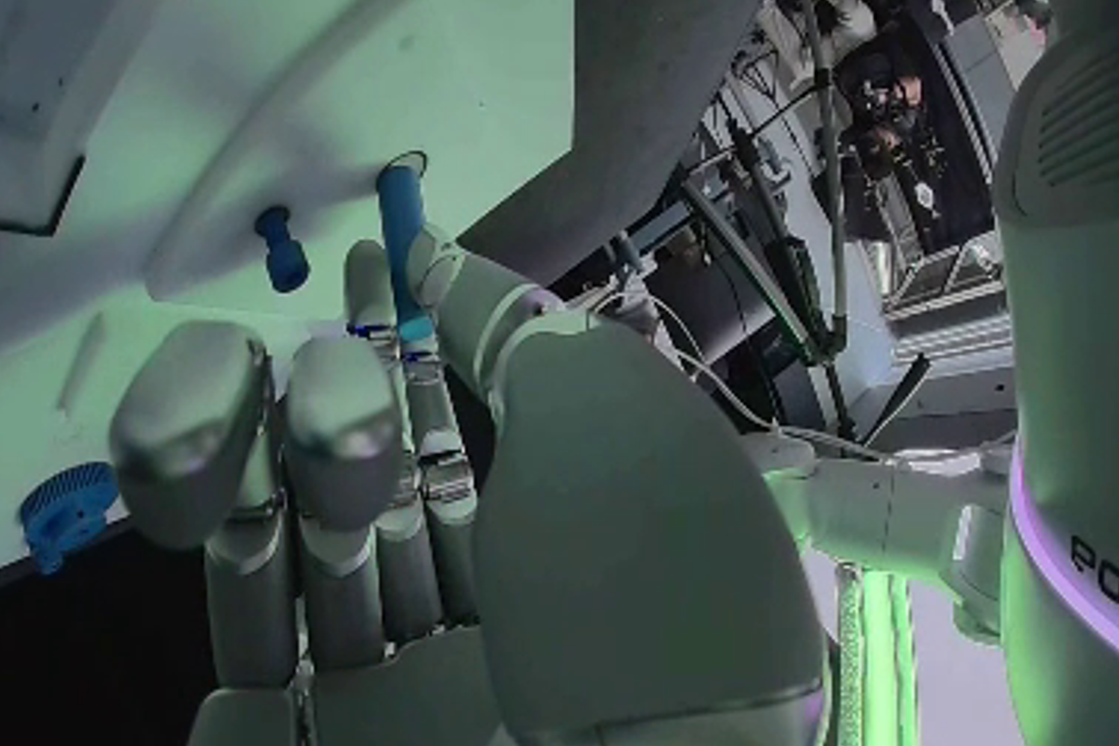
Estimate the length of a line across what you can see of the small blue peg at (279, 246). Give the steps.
Physical size: about 2.6 cm
Edges: (267, 207), (295, 292)
Apparent size = sqrt((295 - 267)^2 + (292 - 207)^2) = 89 px
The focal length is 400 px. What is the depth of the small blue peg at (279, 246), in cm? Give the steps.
Distance = focal length * physical size / apparent size = 400 * 2.6 / 89 = 11.7 cm
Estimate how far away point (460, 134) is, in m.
0.15
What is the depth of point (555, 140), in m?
0.21
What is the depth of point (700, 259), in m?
1.36
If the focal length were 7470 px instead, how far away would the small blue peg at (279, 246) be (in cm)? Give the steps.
Distance = focal length * physical size / apparent size = 7470 * 2.6 / 89 = 218.2 cm
